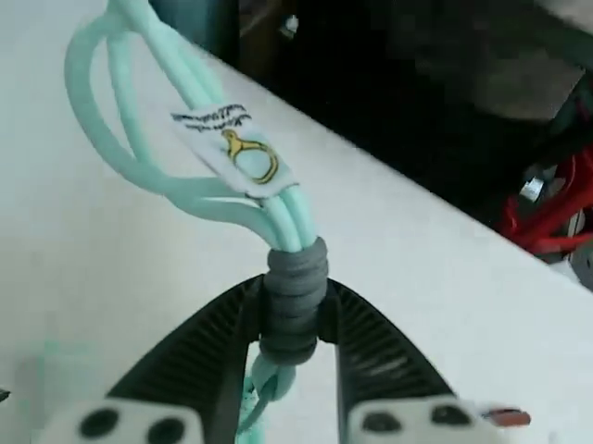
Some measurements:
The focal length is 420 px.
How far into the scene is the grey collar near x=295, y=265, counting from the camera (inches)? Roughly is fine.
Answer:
5 inches
